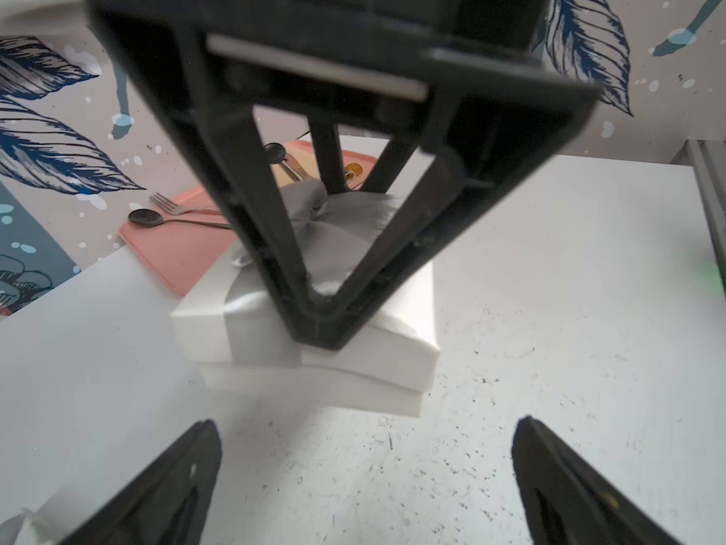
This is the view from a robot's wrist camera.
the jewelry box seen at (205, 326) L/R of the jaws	left
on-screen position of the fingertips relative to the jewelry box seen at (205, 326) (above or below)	below
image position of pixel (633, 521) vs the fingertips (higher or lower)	lower
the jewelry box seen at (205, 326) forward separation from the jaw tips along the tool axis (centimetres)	1
